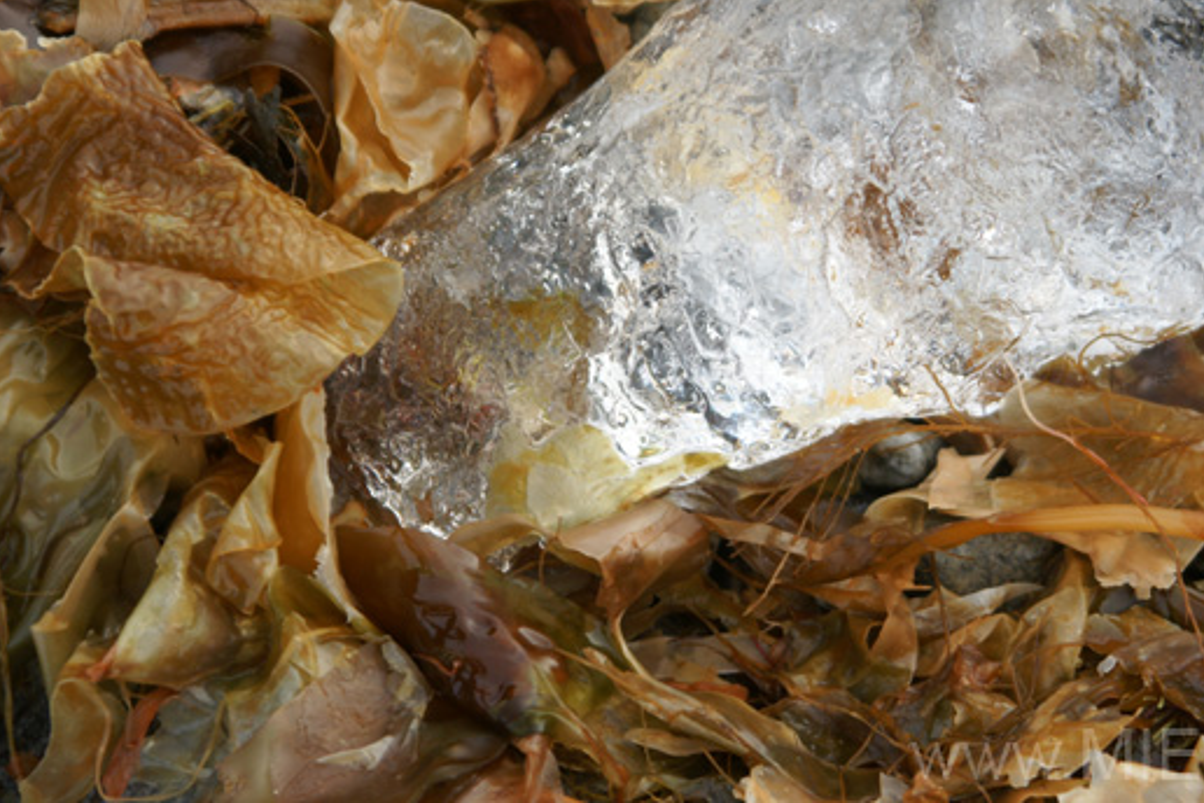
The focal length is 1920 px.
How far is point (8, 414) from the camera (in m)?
0.381
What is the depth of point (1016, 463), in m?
0.415
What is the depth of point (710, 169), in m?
0.385
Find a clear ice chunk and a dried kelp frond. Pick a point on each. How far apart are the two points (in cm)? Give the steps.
Clear ice chunk: pixel (843, 194), depth ≈ 38.2 cm
Dried kelp frond: pixel (183, 253), depth ≈ 36.8 cm
Offset across the image ≈ 12.9 cm
Depth offset = 38.2 - 36.8 = 1.4 cm
Distance = sqrt(offset across the image^2 + depth offset^2) = sqrt(12.9^2 + 1.4^2) = 13.0 cm
